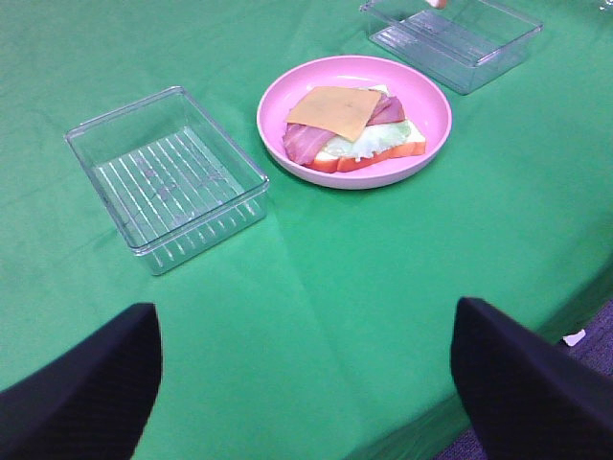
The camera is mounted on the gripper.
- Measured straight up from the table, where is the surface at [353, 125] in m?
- approx. 0.035m
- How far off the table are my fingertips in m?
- approx. 0.243m
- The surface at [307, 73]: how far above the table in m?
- approx. 0.027m
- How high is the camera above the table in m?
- approx. 0.356m
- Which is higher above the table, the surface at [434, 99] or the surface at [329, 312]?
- the surface at [434, 99]
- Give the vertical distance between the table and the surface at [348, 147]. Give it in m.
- approx. 0.026m
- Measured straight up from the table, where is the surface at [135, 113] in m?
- approx. 0.041m
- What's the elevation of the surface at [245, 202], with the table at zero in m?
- approx. 0.038m
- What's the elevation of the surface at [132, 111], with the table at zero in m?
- approx. 0.045m
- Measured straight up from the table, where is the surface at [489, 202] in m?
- approx. 0.000m
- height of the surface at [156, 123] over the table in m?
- approx. 0.020m
